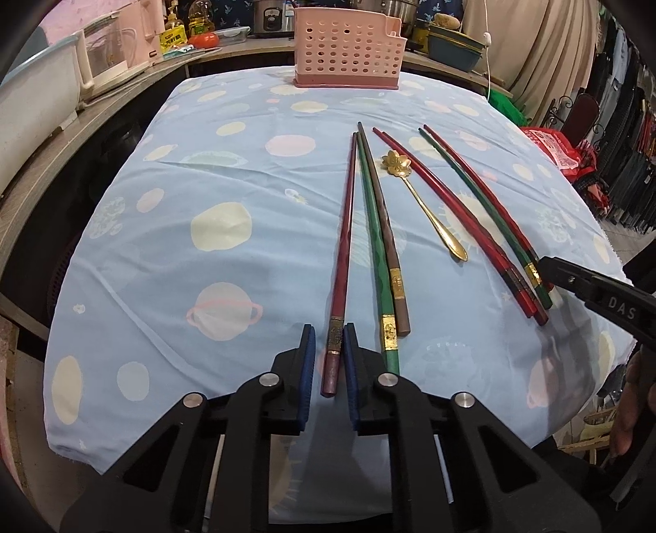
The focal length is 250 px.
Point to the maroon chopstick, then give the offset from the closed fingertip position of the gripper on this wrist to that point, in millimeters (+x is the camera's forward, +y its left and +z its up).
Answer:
[342, 254], offset (21, -9, 42)

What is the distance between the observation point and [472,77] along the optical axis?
1.857 ft

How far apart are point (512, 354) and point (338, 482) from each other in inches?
4.91

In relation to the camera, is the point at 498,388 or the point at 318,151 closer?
the point at 498,388

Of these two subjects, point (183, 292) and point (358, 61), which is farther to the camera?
point (358, 61)

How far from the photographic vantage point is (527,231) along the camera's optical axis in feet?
0.594

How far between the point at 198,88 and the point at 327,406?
1.787ft

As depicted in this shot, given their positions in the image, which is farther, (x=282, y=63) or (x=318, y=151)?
(x=282, y=63)

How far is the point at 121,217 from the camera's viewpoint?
165 millimetres

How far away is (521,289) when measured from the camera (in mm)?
141

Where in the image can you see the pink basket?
[347, 47]

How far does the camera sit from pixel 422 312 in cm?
13.5

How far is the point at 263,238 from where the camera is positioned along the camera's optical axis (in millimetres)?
157

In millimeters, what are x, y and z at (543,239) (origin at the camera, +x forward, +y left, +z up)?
(178, -209, 26)

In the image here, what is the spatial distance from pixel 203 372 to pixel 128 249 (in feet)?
0.385

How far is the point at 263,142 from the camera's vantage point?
0.734ft

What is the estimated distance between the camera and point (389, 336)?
0.123 metres

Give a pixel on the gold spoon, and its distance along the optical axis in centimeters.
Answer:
(424, 205), 18.3 centimeters

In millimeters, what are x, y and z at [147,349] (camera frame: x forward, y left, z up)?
(111, 103, -48)

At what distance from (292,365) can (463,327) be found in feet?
0.337
